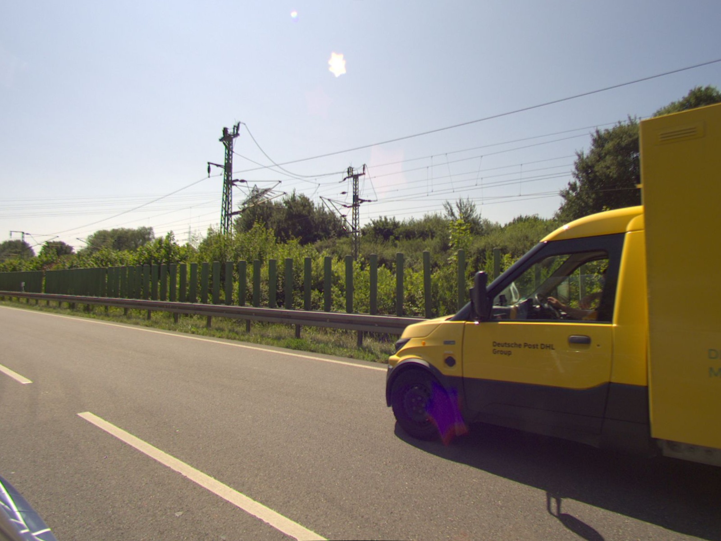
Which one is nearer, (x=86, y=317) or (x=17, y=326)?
(x=17, y=326)

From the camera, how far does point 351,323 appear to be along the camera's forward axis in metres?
9.04

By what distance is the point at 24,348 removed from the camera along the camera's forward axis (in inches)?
382

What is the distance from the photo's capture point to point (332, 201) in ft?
120

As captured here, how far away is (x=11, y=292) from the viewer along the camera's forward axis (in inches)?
1132

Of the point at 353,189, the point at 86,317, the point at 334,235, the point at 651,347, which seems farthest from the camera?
the point at 334,235

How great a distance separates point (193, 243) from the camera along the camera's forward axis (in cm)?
2195

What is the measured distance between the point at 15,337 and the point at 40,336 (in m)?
0.53

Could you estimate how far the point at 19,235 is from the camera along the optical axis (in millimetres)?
63478

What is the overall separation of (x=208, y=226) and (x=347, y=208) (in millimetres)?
19988

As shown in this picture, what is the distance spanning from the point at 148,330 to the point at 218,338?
3.11 metres

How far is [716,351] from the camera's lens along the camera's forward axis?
2.69m

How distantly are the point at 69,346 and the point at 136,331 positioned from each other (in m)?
3.00

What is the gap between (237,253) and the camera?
18564 mm

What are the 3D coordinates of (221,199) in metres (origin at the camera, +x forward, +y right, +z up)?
(29.55, -9.11, 4.51)

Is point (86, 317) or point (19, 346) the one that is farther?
point (86, 317)

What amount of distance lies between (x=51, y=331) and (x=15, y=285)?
19.8 m

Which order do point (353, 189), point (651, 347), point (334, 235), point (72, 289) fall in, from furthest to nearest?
point (334, 235), point (353, 189), point (72, 289), point (651, 347)

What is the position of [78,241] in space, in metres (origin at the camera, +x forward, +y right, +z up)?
(69.94, -43.86, 4.38)

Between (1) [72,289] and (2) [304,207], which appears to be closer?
(1) [72,289]

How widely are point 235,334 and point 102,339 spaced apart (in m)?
3.23

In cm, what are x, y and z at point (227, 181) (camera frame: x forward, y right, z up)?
(2965, -880, 574)

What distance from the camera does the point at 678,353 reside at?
2.80m
